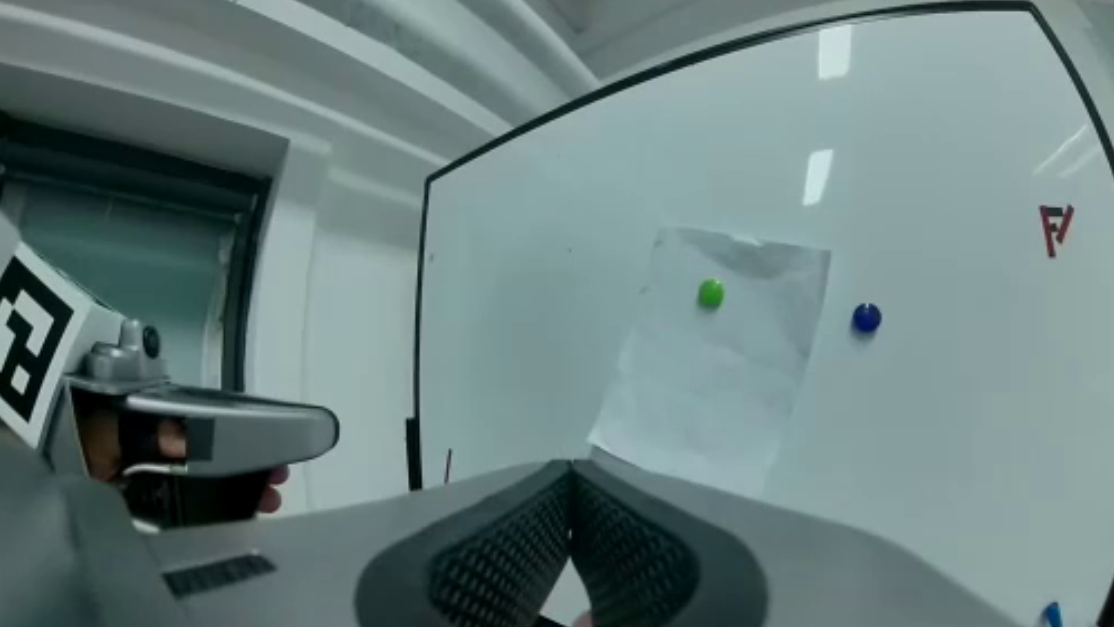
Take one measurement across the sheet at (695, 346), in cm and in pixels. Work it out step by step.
Physical span ≈ 21.2 cm
Edges: (629, 326), (802, 379)
Span in pixels = √((802 − 629)² + (379 − 326)²) = 181 px
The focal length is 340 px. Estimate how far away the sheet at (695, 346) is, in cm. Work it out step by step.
Distance = focal length × physical span / span in pixels = 340 × 21.2 / 181 = 39.8 cm
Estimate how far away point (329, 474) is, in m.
0.645
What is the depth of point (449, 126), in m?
1.016
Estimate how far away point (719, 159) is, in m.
0.392
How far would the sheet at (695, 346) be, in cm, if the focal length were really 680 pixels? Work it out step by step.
Distance = focal length × physical span / span in pixels = 680 × 21.2 / 181 = 79.6 cm
